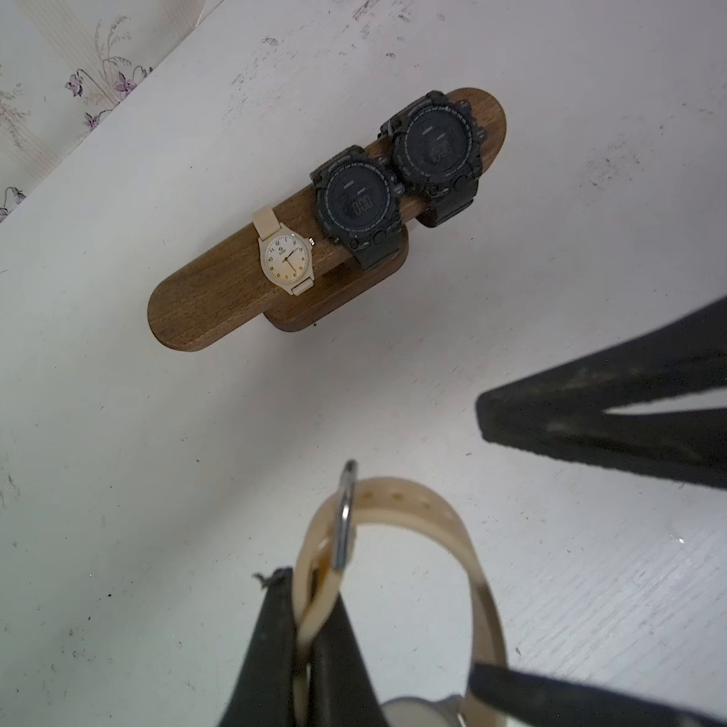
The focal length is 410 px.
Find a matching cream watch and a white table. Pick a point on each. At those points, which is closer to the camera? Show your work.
Matching cream watch: pixel (288, 257), depth ≈ 25.1 cm
White table: pixel (108, 408), depth ≈ 36.6 cm
Depths: 25.1 < 36.6
Closer to the camera: matching cream watch
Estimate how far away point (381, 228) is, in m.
0.238
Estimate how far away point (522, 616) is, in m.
0.250
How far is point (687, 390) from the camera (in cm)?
6.7
